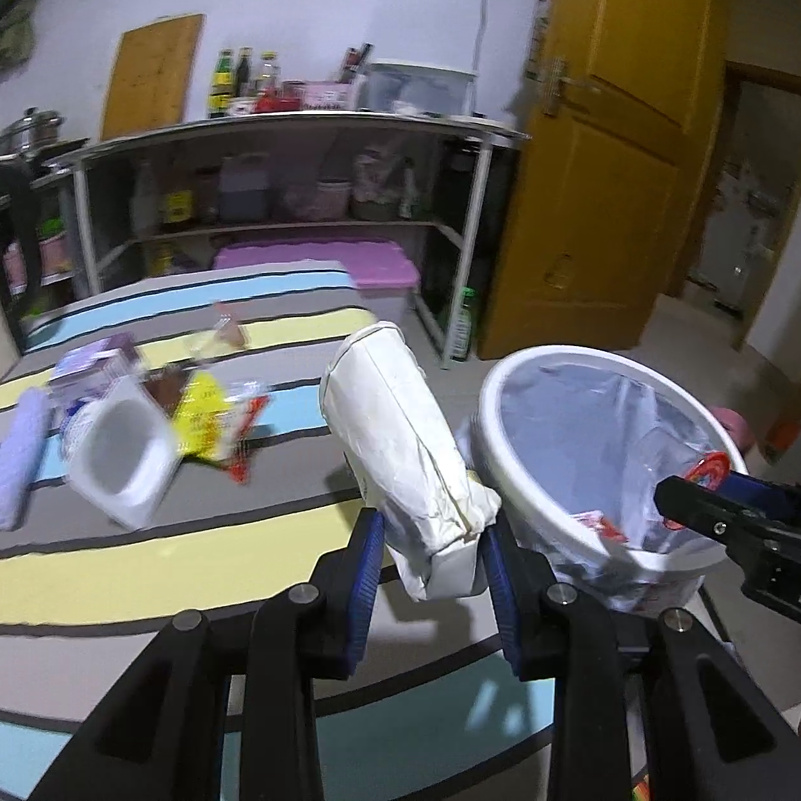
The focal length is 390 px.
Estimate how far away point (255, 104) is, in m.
0.642
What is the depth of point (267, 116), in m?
0.595
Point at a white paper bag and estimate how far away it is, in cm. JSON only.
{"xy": [380, 409], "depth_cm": 12.7}
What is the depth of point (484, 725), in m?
0.124
